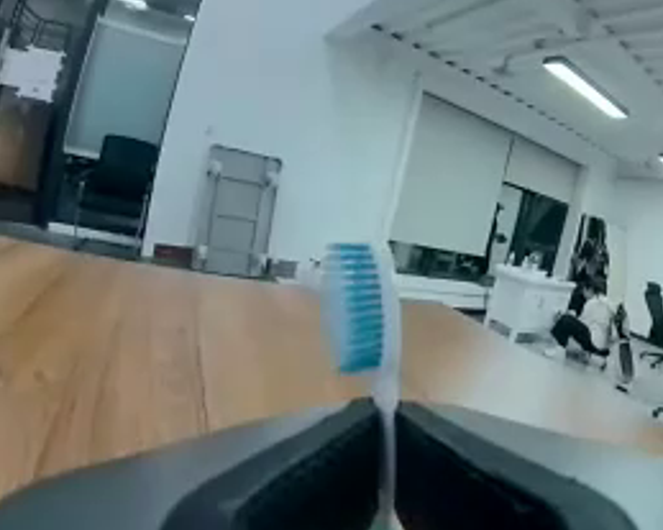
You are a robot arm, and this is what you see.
Q1. Depth order question: does the spot at (510, 116) come after the spot at (165, 239) going away from the camera?
A1. yes

Q2. Need the farther of the spot at (321, 218) and the spot at (285, 364) from the camera.
A2. the spot at (321, 218)

Q3. Guess how far the spot at (300, 136) is from the lens. [feet] A rough figure will do. Spell it out.
A3. twelve feet

Q4. What's the distance to the spot at (321, 234) from the camera position? [feet] A rough figure will do. Spell it out.
A4. thirteen feet

Q5. What depth would a depth sensor at the camera report for the spot at (564, 147)? [feet] A rough figure will do. Spell it out.
A5. sixteen feet

Q6. What distance is there between the spot at (564, 147) and the spot at (510, 116)? [feet] A rough figure will do. Spell it out.
A6. four feet

